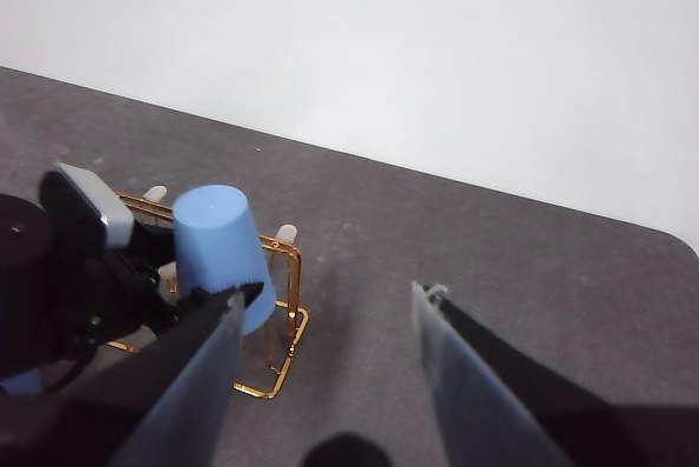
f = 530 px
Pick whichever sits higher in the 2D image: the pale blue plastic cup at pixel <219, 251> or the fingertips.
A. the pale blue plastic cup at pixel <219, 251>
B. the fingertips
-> A
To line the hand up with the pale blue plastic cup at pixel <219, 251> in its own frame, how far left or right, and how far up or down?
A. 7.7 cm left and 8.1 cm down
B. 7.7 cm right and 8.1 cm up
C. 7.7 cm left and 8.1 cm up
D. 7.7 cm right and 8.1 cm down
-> A
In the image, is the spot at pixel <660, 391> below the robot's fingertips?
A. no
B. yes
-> B
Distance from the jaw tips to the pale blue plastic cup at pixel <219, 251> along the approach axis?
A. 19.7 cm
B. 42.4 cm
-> A
